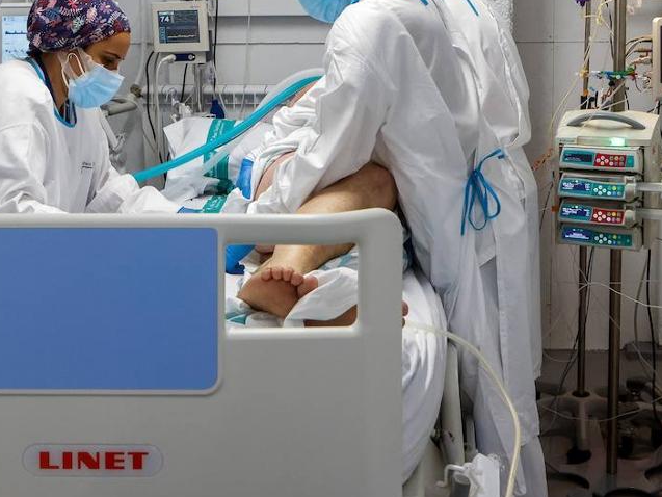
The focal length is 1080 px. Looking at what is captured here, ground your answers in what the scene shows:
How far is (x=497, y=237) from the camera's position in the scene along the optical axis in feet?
7.46

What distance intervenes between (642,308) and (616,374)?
4.25ft

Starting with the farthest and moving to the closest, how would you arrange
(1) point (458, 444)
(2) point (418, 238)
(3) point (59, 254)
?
(2) point (418, 238) → (1) point (458, 444) → (3) point (59, 254)

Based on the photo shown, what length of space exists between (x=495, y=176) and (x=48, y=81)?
1.05 meters

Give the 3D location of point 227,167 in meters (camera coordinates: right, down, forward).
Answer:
(-0.34, -0.26, 3.55)

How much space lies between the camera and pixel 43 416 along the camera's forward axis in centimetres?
146

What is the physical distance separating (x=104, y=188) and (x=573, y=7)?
2.04m

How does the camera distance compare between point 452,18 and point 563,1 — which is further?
point 563,1

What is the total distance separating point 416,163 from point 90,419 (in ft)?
3.16

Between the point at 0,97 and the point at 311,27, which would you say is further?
the point at 311,27

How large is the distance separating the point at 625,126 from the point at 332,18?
0.76m

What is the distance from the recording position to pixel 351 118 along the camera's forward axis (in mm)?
2115

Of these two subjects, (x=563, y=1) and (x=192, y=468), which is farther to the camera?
(x=563, y=1)

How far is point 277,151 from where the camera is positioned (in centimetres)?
252

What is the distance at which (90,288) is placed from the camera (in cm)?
143

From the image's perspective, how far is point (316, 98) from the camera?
234 centimetres

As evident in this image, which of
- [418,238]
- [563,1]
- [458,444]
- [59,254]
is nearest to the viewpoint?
[59,254]

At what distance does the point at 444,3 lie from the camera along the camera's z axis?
7.97ft

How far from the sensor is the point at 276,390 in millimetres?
1449

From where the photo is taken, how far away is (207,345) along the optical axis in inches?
56.5

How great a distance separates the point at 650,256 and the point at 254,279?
245 centimetres

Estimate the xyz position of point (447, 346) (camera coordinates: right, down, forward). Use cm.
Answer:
(22, 18, 201)

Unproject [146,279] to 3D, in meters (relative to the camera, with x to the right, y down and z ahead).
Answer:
(-0.24, 0.04, 1.43)
